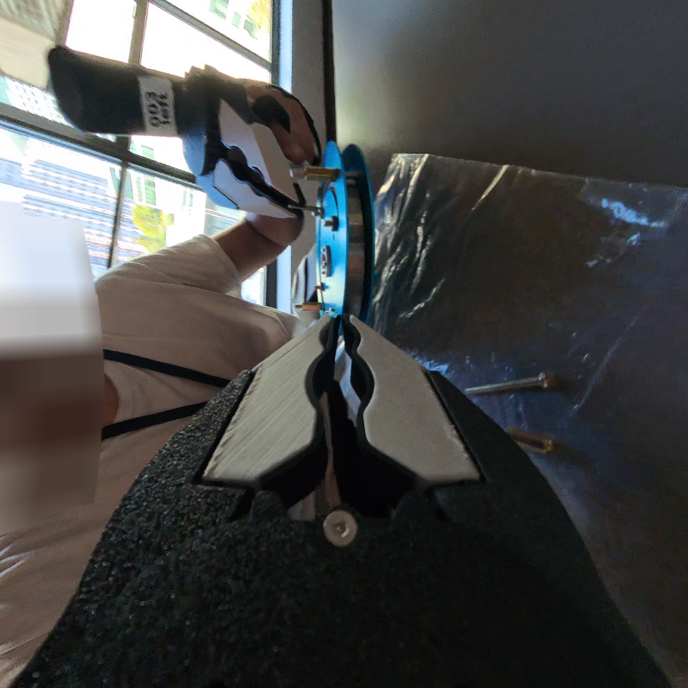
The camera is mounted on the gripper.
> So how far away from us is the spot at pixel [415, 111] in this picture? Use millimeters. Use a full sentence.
The spot at pixel [415, 111] is at a depth of 192 mm.
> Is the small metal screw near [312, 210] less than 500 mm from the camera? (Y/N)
Y
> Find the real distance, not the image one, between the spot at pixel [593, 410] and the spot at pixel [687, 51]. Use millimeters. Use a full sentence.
The spot at pixel [687, 51] lies at a distance from the spot at pixel [593, 410] of about 113 mm.
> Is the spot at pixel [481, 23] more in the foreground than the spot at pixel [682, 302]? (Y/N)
N
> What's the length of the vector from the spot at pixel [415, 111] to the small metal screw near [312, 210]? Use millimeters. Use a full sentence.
The Euclidean distance from the spot at pixel [415, 111] to the small metal screw near [312, 210] measures 94 mm.
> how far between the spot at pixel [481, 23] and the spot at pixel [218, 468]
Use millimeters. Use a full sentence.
A string stretched from the spot at pixel [481, 23] to the spot at pixel [218, 468] would measure 238 mm.
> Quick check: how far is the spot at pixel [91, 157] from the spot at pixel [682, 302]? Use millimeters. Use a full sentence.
The actual distance between the spot at pixel [91, 157] and the spot at pixel [682, 302] is close to 2326 mm.
